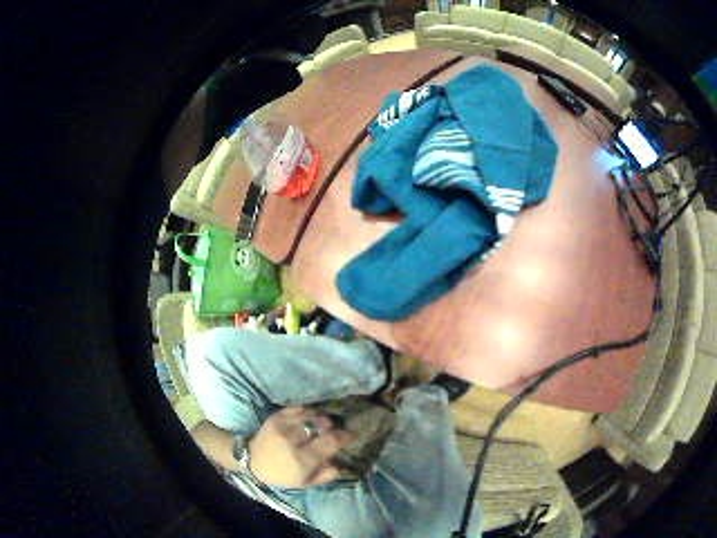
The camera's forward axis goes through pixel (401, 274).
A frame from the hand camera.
<question>Of the spot at pixel x=379, y=160 and the spot at pixel x=464, y=373, which lies nearer to the camera? Answer in a sentence.</question>
<answer>Of the spot at pixel x=464, y=373 and the spot at pixel x=379, y=160, the one nearer the lens is the spot at pixel x=379, y=160.</answer>
<question>Report the point-to-point distance between the spot at pixel x=464, y=373 and the spot at pixel x=489, y=276. Report lengths in millimeters. Roughly is fine. Answer in a sentence.</question>
<answer>The actual distance between the spot at pixel x=464, y=373 and the spot at pixel x=489, y=276 is close to 117 millimeters.</answer>
<question>Give the depth of the spot at pixel x=364, y=301 relative to the camera. Report lengths in millimeters. Roughly is fine. Answer in a sentence.</question>
<answer>The camera sees the spot at pixel x=364, y=301 at a depth of 172 millimeters.</answer>
<question>Less than 300 millimeters between the lens and the spot at pixel x=473, y=191? Yes or no?</question>
<answer>yes</answer>
<question>Is the separation between the spot at pixel x=500, y=205 and the camera under 50 millimeters? Yes or no?</question>
<answer>no</answer>
<question>The spot at pixel x=543, y=337 is how far from the camera (millimeters)? Roughly is fine. Answer in a sentence.</question>
<answer>Looking through the camera, the spot at pixel x=543, y=337 is about 153 millimeters away.</answer>
<question>I need to know if the spot at pixel x=489, y=276 is closer than 90 millimeters to the camera. Yes or no?</question>
<answer>no</answer>
